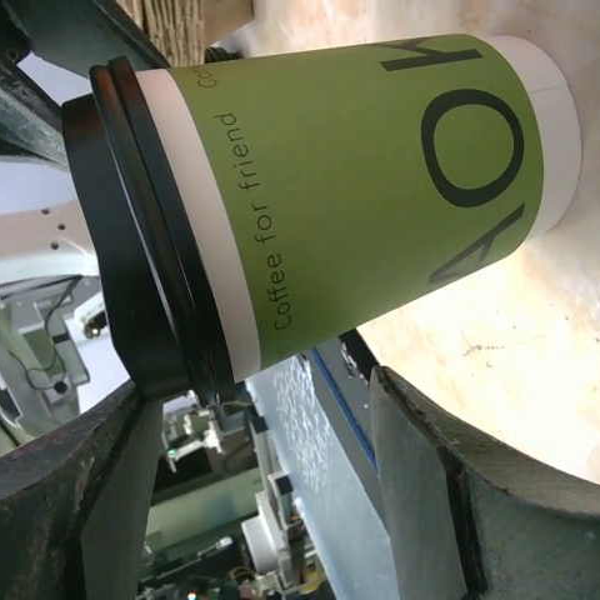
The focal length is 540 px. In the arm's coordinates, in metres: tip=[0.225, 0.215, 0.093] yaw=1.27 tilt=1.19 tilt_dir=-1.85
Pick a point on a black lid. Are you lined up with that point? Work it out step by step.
Black lid: at (163, 315)
Spot straight below the gripper: (535, 287)
Gap right in the image ≈ 0.006 m (as if seen from straight overhead; perspective puts the point's pixel left of the landing spot)
Gap up in the image ≈ 0.046 m (as if seen from straight overhead; perspective puts the point's pixel below the landing spot)
Image right, in the arm's axes = (cos(yaw), sin(yaw)) = (cos(1.27), sin(1.27)) = (0.296, 0.955)
Image up, in the arm's axes = (-sin(yaw), cos(yaw)) = (-0.955, 0.296)
Move = gap right · image right + gap up · image up = 0.006 · (0.296, 0.955) + 0.046 · (-0.955, 0.296) = (-0.042, 0.019) m
New position = tip + move = (0.225, 0.215) + (-0.042, 0.019) = (0.183, 0.234) m
Length of the move = √((-0.042)² + 0.019²) = 0.046 m
Lined up (within 0.02 m)? 0.046 ≥ 0.02, so no
